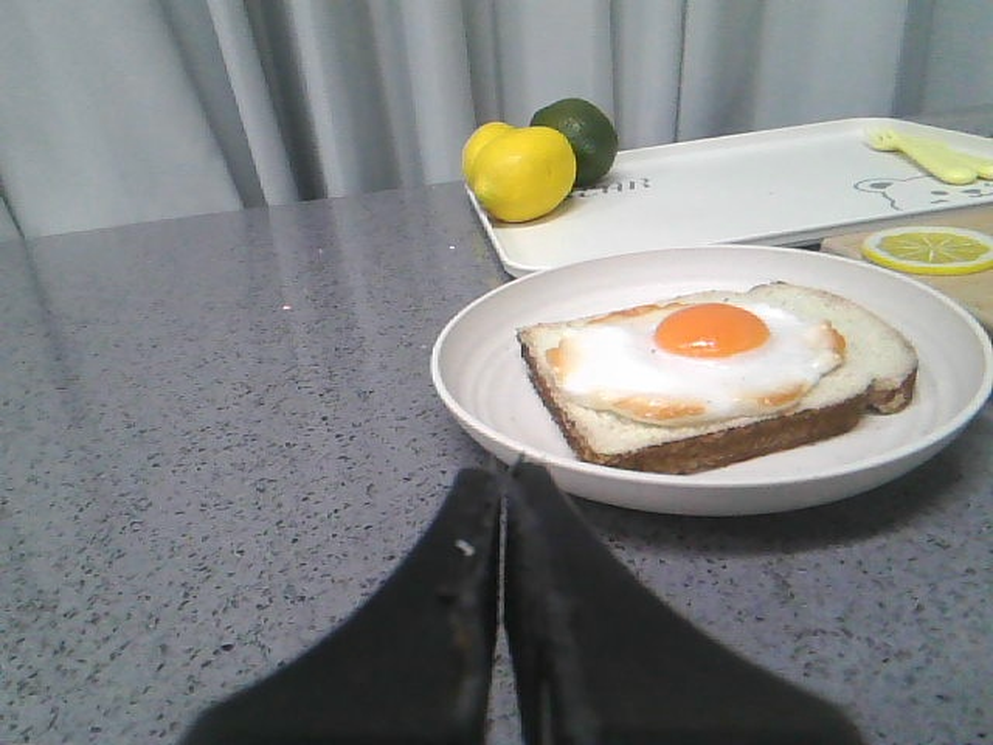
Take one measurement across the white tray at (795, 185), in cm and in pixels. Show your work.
Real size ≈ 30.7 cm
Edges: (486, 229), (920, 168)
Size in pixels = sqrt((920 - 486)^2 + (229 - 168)^2) = 438 px
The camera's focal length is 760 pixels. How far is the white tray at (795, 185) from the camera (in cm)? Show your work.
Distance from the camera = focal length * real size / size in pixels = 760 * 30.7 / 438 = 53.3 cm
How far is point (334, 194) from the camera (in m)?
0.703
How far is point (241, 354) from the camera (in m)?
0.390
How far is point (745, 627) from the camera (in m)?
0.193
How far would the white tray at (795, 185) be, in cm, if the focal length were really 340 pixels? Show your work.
Distance from the camera = focal length * real size / size in pixels = 340 * 30.7 / 438 = 23.8 cm
